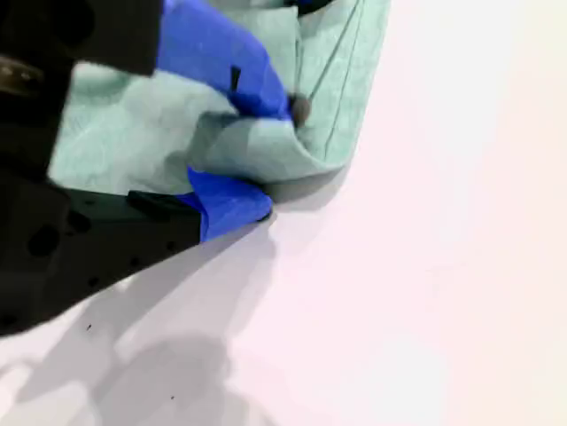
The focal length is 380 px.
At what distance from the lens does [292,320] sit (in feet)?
0.431

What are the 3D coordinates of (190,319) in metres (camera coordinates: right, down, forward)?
(-0.042, 0.047, 0.146)

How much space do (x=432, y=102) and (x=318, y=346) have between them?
0.348 ft

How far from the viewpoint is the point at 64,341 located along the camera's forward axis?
0.156 metres

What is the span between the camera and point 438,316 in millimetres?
115

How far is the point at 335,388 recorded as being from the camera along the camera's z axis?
11.6cm

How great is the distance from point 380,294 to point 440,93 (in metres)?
0.087

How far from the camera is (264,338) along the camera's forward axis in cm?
13.3

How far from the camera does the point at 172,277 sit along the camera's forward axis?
15.5cm

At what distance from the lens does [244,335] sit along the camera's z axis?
0.136m

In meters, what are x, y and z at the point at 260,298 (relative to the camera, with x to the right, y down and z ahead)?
(-0.015, 0.037, 0.139)

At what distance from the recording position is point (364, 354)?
0.392ft

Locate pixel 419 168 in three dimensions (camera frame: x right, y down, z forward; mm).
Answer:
(42, -15, 137)

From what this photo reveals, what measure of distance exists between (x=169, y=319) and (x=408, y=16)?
0.167 metres

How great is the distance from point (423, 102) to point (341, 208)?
5.6 centimetres

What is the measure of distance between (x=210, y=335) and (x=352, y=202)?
0.074 m

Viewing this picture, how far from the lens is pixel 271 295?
0.455 ft
